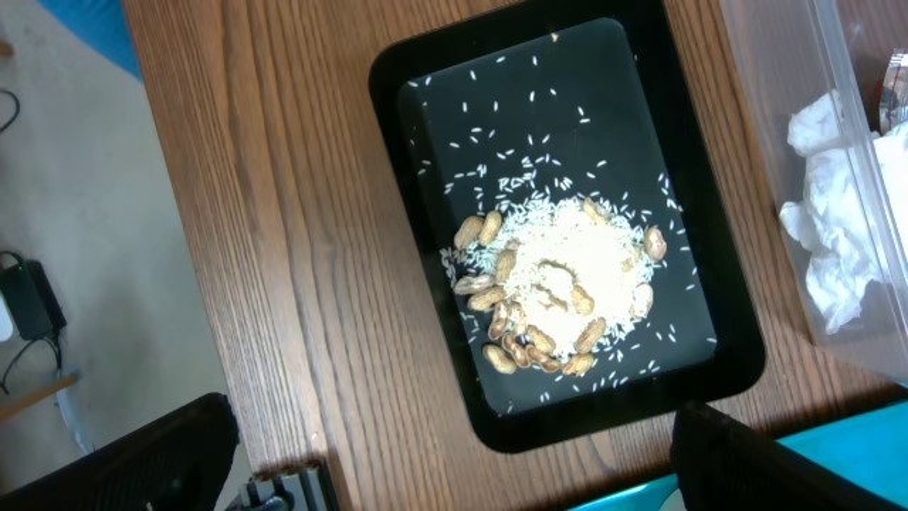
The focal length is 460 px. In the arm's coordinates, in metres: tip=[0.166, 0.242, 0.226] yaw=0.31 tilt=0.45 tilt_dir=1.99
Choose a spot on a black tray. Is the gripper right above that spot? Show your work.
Black tray: pixel (639, 108)
Going straight down, the gripper lands at: (470, 301)
Offset right in the image ~ 0.114 m
Offset up in the image ~ 0.134 m
Image right, in the arm's axes = (cos(yaw), sin(yaw)) = (cos(0.31), sin(0.31)) = (0.952, 0.305)
Image up, in the arm's axes = (-sin(yaw), cos(yaw)) = (-0.305, 0.952)
Move = offset right * image right + offset up * image up = 0.114 * (0.952, 0.305) + 0.134 * (-0.305, 0.952) = (0.068, 0.162) m
Goal = tip + move = (0.166, 0.242) + (0.068, 0.162) = (0.234, 0.404) m
Distance to move = sqrt(0.068**2 + 0.162**2) = 0.176 m
Lined up (within 0.02 m)? 0.176 >= 0.02, so no
